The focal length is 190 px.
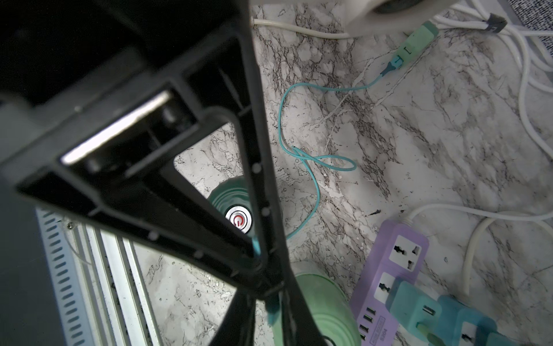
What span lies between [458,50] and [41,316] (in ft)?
2.511

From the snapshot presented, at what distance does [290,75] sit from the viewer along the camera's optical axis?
329mm

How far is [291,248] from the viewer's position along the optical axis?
0.291 meters

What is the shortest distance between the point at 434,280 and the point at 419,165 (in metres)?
0.157

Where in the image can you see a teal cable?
[316,185]

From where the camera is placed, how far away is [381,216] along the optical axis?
0.293 metres

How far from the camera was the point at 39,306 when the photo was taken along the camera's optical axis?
29.0 cm

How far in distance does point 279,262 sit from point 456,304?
0.329 meters

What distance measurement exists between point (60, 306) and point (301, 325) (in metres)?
0.422

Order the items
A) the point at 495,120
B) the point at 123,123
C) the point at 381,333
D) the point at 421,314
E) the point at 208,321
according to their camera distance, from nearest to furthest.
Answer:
the point at 123,123, the point at 421,314, the point at 381,333, the point at 208,321, the point at 495,120

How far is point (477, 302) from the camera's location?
0.896 feet

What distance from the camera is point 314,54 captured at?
332 millimetres

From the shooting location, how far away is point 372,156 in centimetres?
30.6

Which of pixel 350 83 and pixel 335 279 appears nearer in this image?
pixel 335 279

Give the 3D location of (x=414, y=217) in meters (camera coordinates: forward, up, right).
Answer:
(0.291, -0.070, 0.219)

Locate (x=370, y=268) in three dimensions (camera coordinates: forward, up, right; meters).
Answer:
(0.269, -0.130, 0.141)

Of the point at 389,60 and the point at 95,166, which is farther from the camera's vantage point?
the point at 389,60

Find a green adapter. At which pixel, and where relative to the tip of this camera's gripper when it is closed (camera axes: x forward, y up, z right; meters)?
(414,42), offset (0.192, 0.225, 0.216)

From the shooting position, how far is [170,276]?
29.1 centimetres
